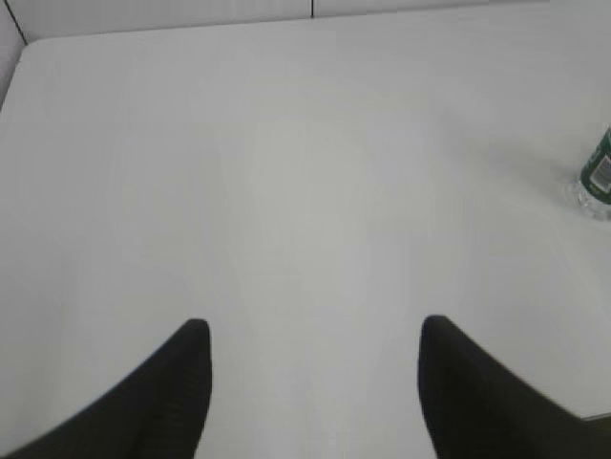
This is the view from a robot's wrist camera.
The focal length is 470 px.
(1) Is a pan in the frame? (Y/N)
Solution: N
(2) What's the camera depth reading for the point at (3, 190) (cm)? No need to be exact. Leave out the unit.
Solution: 48
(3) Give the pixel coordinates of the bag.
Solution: Not in frame
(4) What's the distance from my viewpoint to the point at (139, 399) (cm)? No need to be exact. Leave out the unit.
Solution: 8
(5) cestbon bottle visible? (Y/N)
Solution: Y
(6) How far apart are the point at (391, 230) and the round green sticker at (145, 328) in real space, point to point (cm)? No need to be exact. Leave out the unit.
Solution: Not in the image
